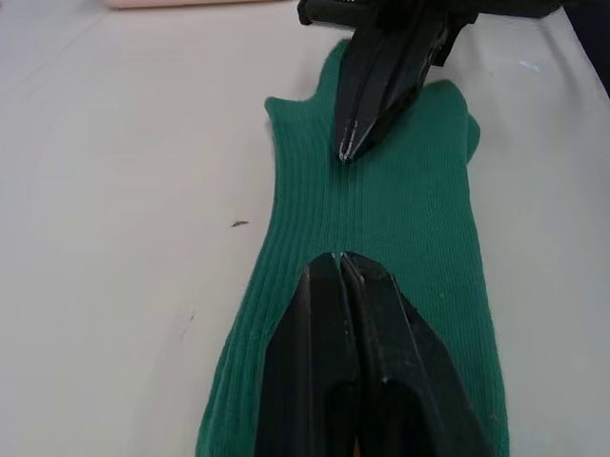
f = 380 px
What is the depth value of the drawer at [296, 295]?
drawer not found
Estimate how far from the lens the ribbed green fabric at [411, 218] is.
0.129 metres
